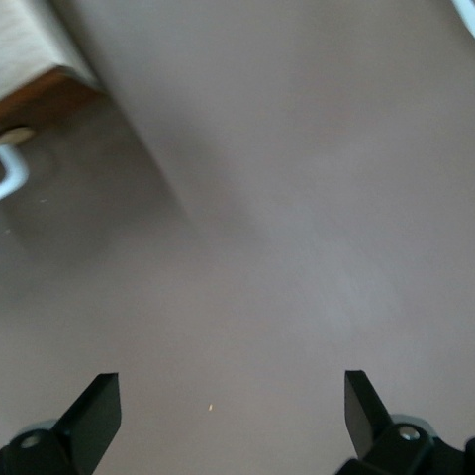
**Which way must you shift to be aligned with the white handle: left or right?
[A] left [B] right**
[A]

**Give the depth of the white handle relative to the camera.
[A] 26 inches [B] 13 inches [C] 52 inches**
[B]

